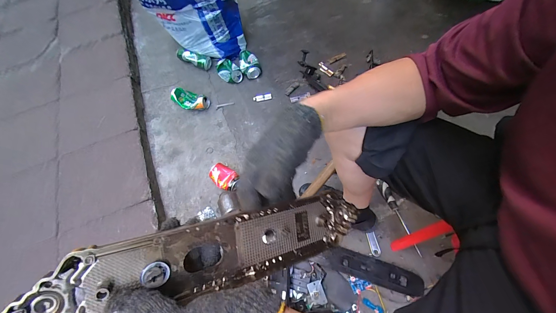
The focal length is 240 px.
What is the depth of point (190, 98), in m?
0.985
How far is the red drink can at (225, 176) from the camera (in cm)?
83.7
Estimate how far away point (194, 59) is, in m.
1.106
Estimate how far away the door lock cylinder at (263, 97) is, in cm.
103.4
